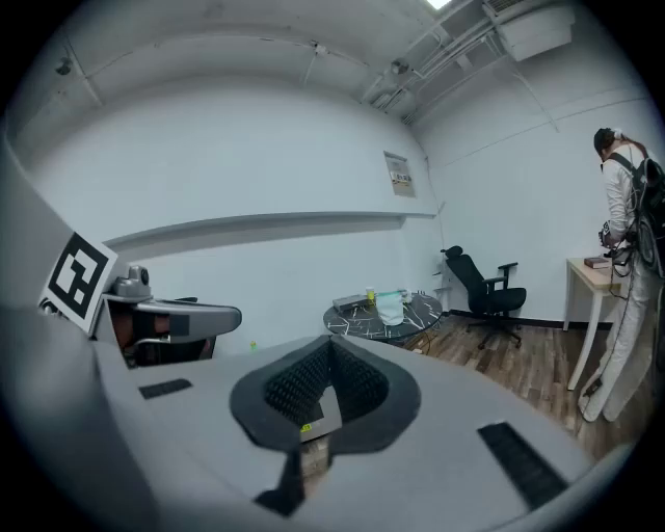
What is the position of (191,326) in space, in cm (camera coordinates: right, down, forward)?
(-12.6, 5.9, 10.7)

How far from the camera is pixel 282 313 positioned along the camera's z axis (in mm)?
1127

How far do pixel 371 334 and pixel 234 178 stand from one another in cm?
126.8

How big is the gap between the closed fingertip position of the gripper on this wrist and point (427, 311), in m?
0.941

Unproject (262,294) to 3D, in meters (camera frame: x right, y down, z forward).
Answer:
(-0.509, 0.240, 1.073)

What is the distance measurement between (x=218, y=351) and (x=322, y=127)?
206.9cm

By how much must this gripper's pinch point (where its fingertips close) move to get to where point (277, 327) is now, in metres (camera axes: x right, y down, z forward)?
(-0.406, 0.449, 0.998)

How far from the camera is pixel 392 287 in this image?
5.385 feet

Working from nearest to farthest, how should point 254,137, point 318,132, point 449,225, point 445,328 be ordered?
point 254,137 < point 318,132 < point 445,328 < point 449,225

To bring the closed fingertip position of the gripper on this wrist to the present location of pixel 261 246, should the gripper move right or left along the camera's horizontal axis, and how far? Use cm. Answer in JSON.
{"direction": "left", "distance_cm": 51.4}

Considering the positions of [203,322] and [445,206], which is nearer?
[203,322]

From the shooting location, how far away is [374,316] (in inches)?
36.12

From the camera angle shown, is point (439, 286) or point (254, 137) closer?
point (254, 137)

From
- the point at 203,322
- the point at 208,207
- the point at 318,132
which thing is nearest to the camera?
the point at 203,322

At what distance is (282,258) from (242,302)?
0.435 m

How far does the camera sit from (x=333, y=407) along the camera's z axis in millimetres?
695

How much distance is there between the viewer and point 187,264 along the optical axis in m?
0.853

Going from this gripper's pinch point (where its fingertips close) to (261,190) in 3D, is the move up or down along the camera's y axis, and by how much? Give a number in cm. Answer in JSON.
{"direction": "up", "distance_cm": 54.0}

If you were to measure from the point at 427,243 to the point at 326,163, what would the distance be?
1.540 m

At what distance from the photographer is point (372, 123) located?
150.7cm

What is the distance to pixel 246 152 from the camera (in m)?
0.927

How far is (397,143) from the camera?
166.6 centimetres

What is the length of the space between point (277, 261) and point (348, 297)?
630 mm

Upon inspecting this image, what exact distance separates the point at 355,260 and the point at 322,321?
24.59 inches

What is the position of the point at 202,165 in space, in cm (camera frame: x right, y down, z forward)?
(-89.5, -66.0, 79.3)

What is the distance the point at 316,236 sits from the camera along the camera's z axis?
1.290 meters

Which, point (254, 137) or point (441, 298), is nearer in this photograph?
point (254, 137)
